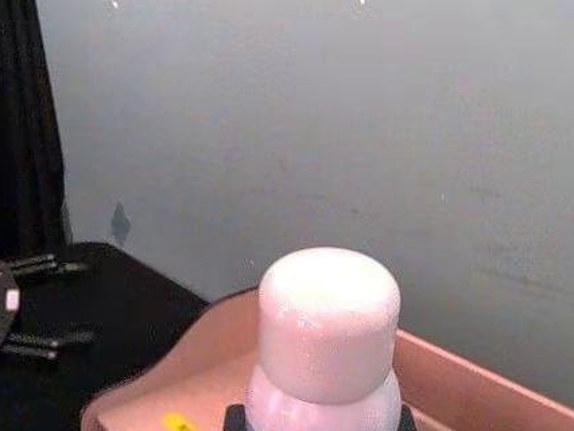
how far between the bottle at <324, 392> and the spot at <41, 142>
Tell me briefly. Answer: Straight line: 101.2 cm.
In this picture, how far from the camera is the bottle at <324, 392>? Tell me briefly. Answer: 11.5 cm.
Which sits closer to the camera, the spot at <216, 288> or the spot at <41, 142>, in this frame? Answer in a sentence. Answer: The spot at <216, 288> is nearer.
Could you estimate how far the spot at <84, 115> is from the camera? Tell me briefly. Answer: Looks like 92.1 cm.
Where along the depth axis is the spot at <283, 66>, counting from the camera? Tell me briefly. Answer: Somewhere near 54.3 cm.
